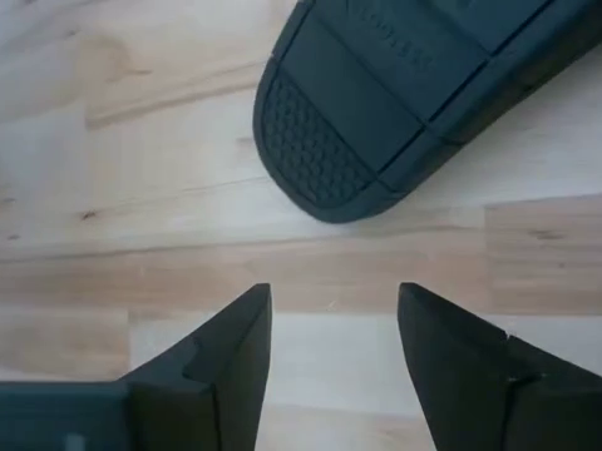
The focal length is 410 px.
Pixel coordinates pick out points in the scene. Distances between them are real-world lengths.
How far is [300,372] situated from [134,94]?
180 millimetres

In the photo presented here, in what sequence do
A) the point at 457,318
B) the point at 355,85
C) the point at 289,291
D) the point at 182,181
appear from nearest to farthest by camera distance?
the point at 457,318, the point at 355,85, the point at 289,291, the point at 182,181

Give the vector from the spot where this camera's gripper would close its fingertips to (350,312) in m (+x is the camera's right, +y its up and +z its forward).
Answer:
(0.013, -0.020, 0.074)

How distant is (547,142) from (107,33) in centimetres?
24.5

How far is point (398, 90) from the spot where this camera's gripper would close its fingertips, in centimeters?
6.9

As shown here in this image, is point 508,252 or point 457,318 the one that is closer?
point 457,318

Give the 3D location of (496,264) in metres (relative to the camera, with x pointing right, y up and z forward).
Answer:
(0.076, -0.015, 0.160)

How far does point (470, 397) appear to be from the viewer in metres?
0.07

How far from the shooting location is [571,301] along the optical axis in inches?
5.90

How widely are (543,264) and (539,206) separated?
22 mm

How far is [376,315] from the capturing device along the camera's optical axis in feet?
0.59

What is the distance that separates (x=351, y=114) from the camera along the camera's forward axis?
0.466ft

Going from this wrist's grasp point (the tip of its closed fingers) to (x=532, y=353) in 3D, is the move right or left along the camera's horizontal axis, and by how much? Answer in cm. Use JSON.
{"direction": "right", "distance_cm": 2.9}

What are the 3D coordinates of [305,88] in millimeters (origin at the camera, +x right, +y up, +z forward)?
(2, 51, 153)

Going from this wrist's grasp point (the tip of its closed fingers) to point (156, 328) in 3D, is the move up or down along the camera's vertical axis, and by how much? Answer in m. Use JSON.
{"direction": "down", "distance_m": 0.039}

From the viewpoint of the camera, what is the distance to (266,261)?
0.20 metres

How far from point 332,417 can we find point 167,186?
0.15m

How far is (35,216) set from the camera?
0.27 metres

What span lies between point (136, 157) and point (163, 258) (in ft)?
0.20

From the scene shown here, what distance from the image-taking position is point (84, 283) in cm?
25.3

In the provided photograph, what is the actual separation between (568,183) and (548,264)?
0.102 feet

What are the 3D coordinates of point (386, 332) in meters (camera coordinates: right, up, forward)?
(0.037, -0.046, 0.177)

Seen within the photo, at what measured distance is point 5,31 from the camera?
0.29m

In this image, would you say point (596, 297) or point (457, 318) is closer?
point (457, 318)

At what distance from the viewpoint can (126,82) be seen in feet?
0.78

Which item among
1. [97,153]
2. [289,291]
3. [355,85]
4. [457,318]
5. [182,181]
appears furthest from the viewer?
[97,153]

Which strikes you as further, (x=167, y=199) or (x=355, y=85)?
(x=167, y=199)
